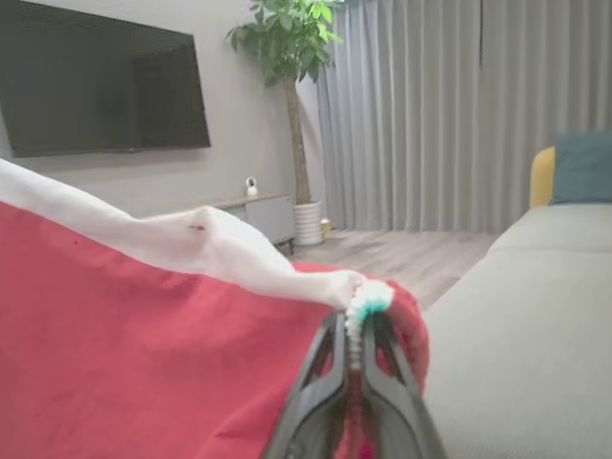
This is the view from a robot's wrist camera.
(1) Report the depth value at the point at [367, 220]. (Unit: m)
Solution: 4.28 m
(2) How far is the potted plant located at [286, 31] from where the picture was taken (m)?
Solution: 3.38 m
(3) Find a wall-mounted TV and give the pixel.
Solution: [91, 73]
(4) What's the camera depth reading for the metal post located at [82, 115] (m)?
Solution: There isn't a metal post in this view.
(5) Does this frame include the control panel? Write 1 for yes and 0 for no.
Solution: 0
